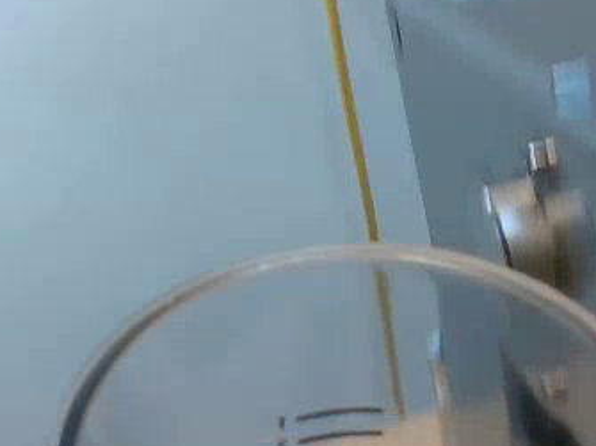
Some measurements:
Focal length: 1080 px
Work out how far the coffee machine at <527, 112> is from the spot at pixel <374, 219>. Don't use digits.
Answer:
Eighty-four centimetres.
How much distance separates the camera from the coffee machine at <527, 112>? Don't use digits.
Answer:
Thirty-one centimetres.
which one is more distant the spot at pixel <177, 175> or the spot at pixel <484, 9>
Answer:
The spot at pixel <177, 175>.
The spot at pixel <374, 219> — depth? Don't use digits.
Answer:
One hundred fifteen centimetres.
